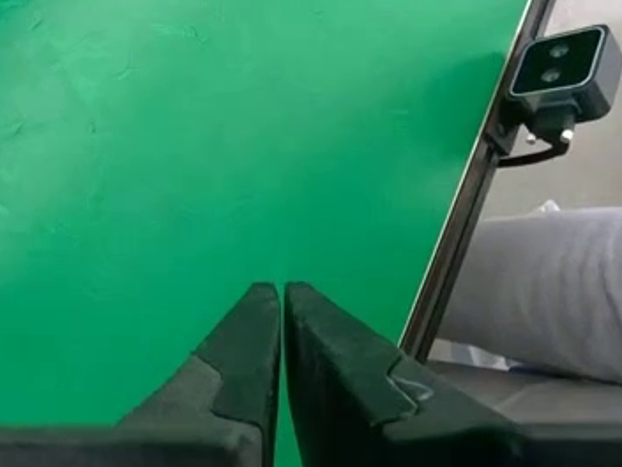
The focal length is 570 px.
what is distance of the spot at pixel column 455, row 230 to the camera
Use centimetres.
31.4 centimetres
Give the depth of the spot at pixel column 582, row 462 relative to the camera. Use centimetres.
3.8 centimetres
How far away from the viewer does the spot at pixel column 320, row 416 sit, in centimetres?
8.0 centimetres
Between the spot at pixel column 145, row 126 and the spot at pixel column 6, row 413, what's closest to the camera?
The spot at pixel column 6, row 413
the camera and the spot at pixel column 255, row 183 more than 12 centimetres apart? Answer yes or no.
Yes
The spot at pixel column 166, row 252 is how far from the spot at pixel column 455, row 230, in centimetres?
16.7 centimetres
